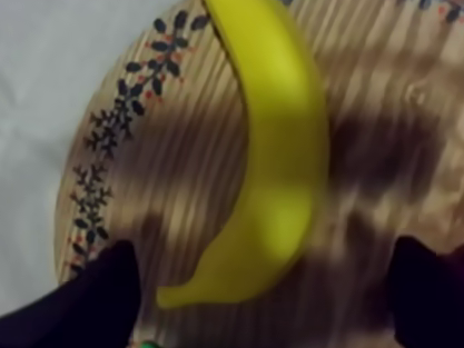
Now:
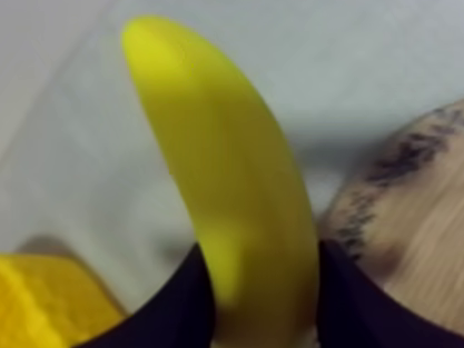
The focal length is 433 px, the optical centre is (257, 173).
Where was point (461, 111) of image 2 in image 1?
[179, 14]
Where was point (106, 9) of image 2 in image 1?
out of view
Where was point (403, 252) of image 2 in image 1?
[159, 235]
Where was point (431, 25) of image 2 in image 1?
out of view
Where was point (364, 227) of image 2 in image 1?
[95, 214]
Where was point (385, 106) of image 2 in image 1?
[86, 45]
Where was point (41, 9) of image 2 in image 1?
out of view
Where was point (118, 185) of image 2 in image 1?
out of view
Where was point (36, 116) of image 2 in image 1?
out of view
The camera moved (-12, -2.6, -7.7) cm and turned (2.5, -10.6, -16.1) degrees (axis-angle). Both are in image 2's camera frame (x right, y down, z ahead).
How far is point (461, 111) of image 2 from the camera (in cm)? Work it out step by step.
In image 1: (179, 14)
Lens distortion: too large to triangulate
Depth ≈ 27.0 cm
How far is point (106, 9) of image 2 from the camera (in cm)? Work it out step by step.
In image 1: out of view, so can't triangulate
Depth ≈ 36.4 cm
